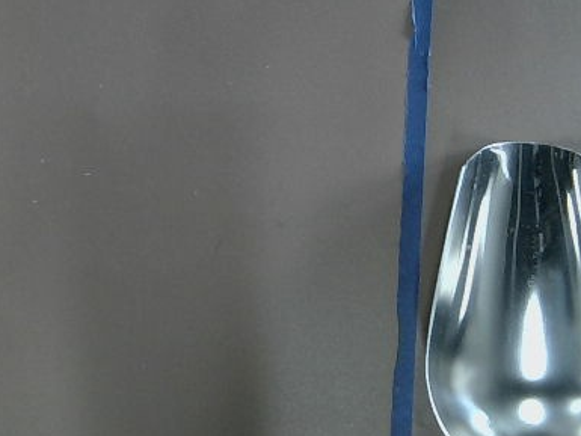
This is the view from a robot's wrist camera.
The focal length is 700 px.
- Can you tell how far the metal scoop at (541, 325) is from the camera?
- 32.0 centimetres.
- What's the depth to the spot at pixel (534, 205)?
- 32.1 centimetres.
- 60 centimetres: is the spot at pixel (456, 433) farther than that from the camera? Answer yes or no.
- No.
